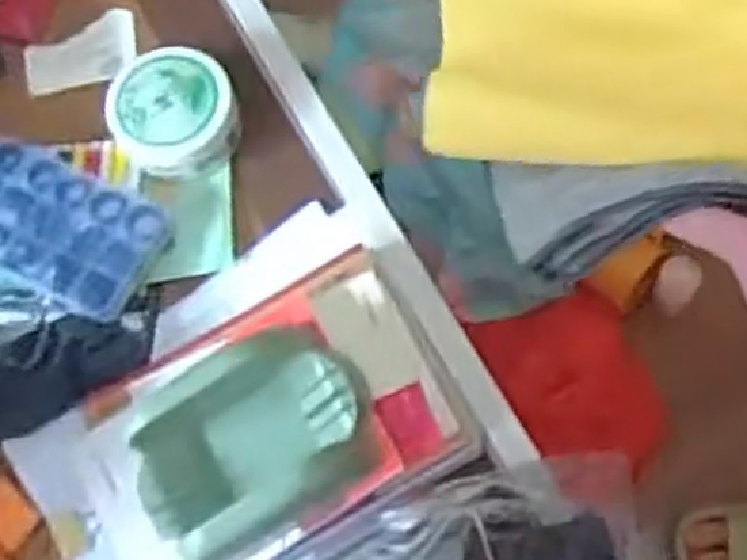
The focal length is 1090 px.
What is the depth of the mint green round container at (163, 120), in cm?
89.0
